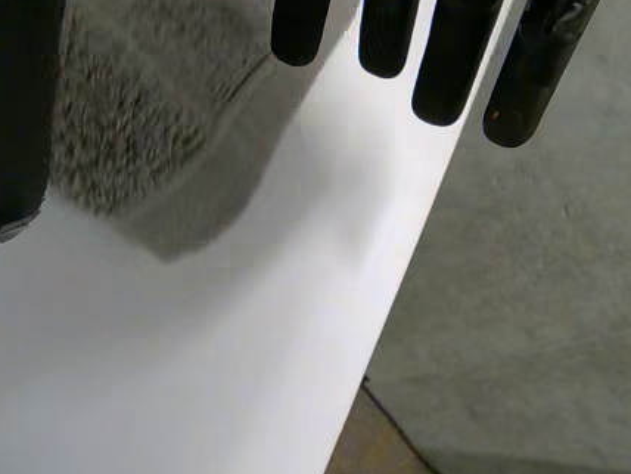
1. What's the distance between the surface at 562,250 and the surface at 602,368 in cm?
Looks like 23.7 cm.
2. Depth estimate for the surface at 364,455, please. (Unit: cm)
Depth: 112.3 cm.
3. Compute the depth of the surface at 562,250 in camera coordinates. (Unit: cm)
About 81.7 cm from the camera.
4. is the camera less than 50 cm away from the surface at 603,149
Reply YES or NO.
NO
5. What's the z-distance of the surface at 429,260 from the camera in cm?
Depth: 92.0 cm.
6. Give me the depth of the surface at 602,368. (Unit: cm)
Depth: 92.2 cm.
